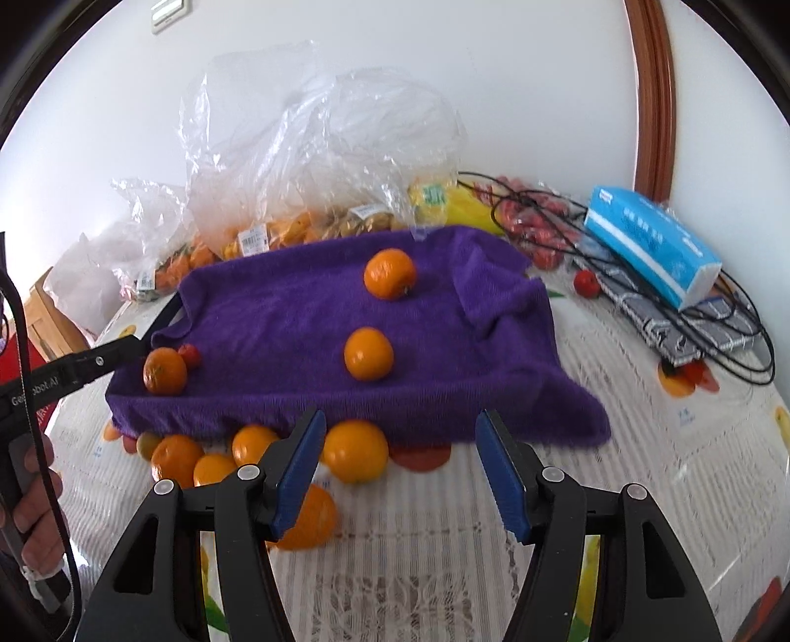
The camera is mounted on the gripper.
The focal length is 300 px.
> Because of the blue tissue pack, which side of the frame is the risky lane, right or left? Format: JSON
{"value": "right"}
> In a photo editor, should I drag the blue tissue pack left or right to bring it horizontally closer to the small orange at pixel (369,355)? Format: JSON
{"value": "left"}
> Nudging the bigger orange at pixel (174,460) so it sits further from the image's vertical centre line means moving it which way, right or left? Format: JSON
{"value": "left"}
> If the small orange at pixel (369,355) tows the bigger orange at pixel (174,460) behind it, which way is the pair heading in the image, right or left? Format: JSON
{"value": "right"}
